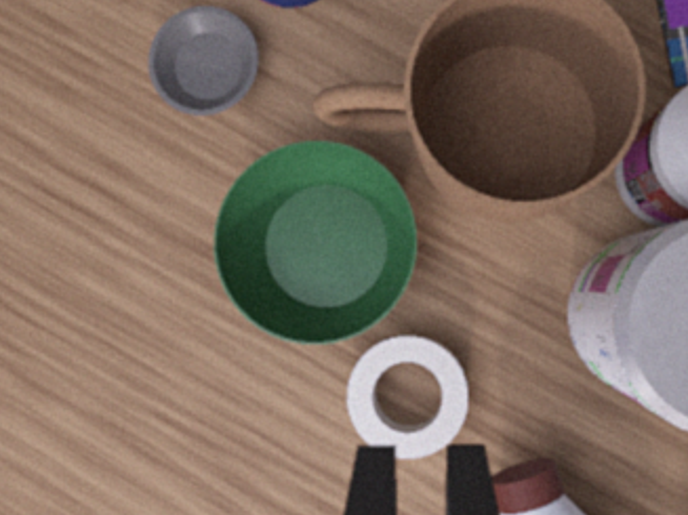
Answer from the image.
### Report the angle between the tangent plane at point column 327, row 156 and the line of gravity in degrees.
22

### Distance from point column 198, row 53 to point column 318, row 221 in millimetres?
101

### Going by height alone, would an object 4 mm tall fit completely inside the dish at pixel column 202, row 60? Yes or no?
yes

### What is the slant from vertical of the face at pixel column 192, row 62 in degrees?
90

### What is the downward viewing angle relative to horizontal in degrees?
82

